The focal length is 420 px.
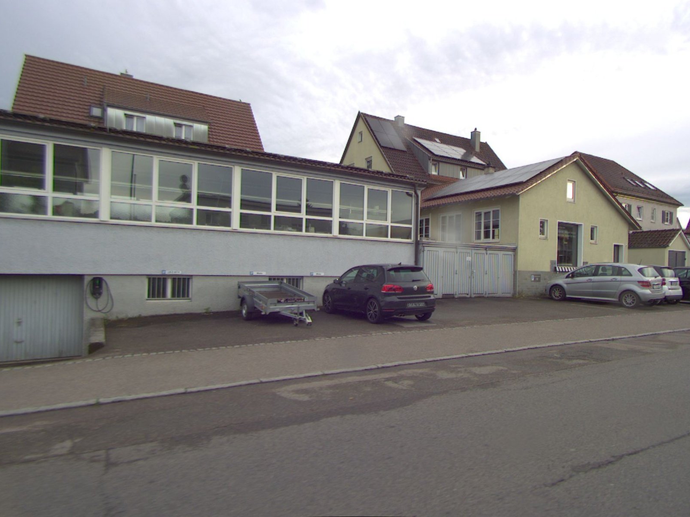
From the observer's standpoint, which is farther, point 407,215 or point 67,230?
point 407,215

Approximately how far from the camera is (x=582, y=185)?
68.3 feet

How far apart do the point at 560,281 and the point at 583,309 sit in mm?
4026

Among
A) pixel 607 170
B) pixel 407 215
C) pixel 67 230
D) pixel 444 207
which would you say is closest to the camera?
pixel 67 230

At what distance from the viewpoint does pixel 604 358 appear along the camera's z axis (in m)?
7.10

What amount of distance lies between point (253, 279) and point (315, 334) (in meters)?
4.91

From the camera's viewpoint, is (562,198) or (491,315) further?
(562,198)

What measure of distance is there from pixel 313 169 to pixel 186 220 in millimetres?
4269

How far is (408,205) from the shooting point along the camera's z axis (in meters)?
16.4

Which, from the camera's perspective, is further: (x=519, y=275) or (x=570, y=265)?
(x=570, y=265)

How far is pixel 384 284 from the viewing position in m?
10.4

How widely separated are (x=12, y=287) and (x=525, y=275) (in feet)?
59.6

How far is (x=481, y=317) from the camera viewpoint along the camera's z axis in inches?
450

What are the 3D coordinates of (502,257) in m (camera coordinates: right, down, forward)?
(6.84, -0.02, 18.20)

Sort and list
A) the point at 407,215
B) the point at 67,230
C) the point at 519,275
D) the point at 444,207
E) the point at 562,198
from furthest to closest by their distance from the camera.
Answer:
the point at 444,207, the point at 562,198, the point at 519,275, the point at 407,215, the point at 67,230

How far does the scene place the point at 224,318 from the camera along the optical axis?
11417 mm

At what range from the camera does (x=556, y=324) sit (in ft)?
34.8

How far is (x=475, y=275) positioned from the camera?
17.5 meters

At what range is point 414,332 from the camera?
910 cm

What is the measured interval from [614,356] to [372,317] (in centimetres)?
529

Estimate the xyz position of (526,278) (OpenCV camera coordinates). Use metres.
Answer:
(8.13, 0.84, 18.75)

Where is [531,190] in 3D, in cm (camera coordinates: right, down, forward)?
(843, -297, 1886)

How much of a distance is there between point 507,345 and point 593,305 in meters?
8.88
